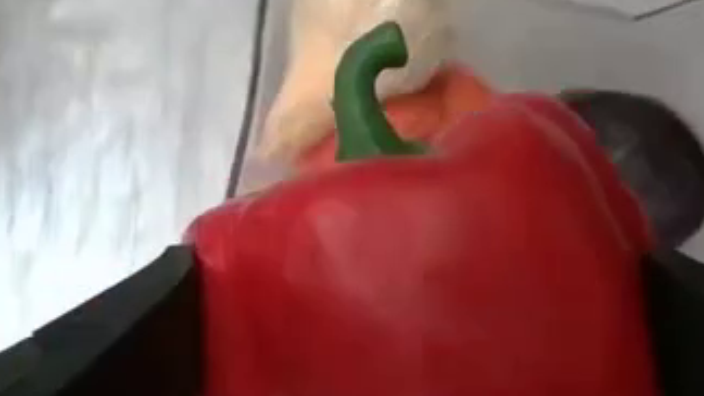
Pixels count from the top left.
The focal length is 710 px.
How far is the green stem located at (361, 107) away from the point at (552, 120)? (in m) I'd say 0.034 metres.
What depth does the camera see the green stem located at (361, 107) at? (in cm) Looks like 12.2 centimetres.
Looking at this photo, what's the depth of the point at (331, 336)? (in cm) Depth: 8.8 centimetres.
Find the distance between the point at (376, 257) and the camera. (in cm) It's 8.7 centimetres away.
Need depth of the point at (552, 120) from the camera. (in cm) Close to 10.4 centimetres.
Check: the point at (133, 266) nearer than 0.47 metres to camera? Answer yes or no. Yes.
